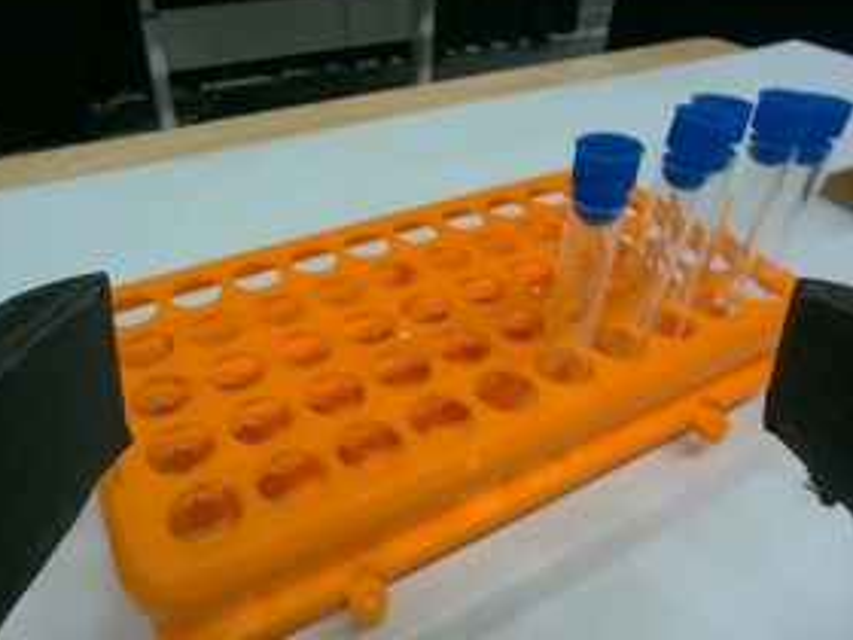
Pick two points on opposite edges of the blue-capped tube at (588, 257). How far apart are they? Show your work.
True size: about 1.4 cm
Edge pixels: (559, 252), (610, 262)
Size in the image = sqrt((610 - 559)^2 + (262 - 252)^2) = 52 px
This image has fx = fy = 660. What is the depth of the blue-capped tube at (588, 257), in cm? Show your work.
Depth = focal length * true size / size in the image = 660 * 1.4 / 52 = 17.8 cm
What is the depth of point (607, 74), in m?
0.629
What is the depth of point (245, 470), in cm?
17.5
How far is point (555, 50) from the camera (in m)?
2.550
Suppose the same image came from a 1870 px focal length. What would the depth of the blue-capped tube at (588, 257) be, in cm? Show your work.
Depth = focal length * true size / size in the image = 1870 * 1.4 / 52 = 50.3 cm
